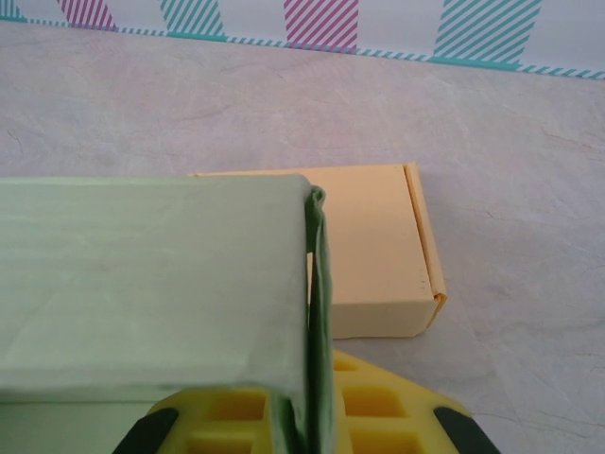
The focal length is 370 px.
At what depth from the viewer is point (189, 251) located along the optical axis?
77mm

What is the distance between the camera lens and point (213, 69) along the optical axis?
1.367ft

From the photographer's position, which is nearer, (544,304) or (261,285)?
(261,285)

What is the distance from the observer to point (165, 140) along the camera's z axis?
1.140ft

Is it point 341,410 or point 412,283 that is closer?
point 341,410

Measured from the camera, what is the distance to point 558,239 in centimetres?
24.9

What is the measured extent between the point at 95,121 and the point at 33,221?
0.347 meters

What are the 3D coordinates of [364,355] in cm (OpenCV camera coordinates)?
(3.8, 7.3, 21.5)

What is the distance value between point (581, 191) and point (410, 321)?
0.597ft

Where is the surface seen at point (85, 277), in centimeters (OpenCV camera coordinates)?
(-4.2, 1.0, 7.2)

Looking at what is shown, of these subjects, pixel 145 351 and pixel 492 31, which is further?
pixel 492 31

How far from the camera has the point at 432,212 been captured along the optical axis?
0.893ft

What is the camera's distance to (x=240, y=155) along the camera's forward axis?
0.326m

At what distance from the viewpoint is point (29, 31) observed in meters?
0.518

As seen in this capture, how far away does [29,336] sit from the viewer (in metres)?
0.063

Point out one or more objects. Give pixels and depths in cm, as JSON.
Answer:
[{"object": "table", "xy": [510, 227], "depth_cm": 25.8}]

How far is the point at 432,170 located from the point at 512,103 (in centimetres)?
12.0
